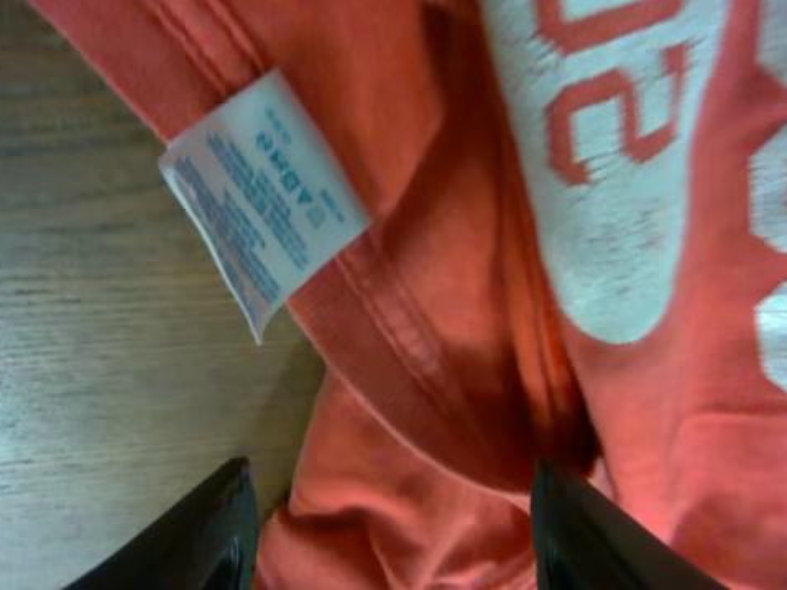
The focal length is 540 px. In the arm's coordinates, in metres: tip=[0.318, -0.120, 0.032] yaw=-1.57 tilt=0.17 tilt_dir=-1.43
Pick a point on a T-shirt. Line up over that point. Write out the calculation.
T-shirt: pixel (616, 304)
Going straight down, the gripper lands at: (373, 396)
Error right in the image ≈ 0.046 m
Error up in the image ≈ 0.026 m
Image right, in the arm's axes = (cos(yaw), sin(yaw)) = (cos(-1.57), sin(-1.57)) = (0.001, -1.000)
Image up, in the arm's axes = (-sin(yaw), cos(yaw)) = (1.000, 0.001)
Move = error right × image right + error up × image up = 0.046 × (0.001, -1.000) + 0.026 × (1.000, 0.001) = (0.026, -0.046) m
New position = tip + move = (0.318, -0.120) + (0.026, -0.046) = (0.344, -0.166) m
Distance to move = √(0.026² + (-0.046)²) = 0.053 m
Lined up to begin with (within 0.02 m)? 0.053 ≥ 0.02, so no
